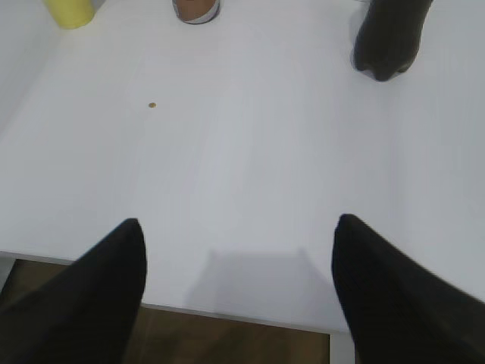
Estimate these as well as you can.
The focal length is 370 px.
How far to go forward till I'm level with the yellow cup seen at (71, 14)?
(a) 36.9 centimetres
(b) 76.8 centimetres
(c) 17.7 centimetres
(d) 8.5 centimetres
(a)
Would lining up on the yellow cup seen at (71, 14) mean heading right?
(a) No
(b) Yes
(a)
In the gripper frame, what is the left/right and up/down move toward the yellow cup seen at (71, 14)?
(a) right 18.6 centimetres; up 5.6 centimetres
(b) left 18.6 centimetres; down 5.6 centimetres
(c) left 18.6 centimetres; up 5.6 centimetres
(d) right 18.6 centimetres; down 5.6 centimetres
(c)
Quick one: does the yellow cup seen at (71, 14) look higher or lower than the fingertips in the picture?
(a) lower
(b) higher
(b)
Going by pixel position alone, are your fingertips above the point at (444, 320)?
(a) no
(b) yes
(b)
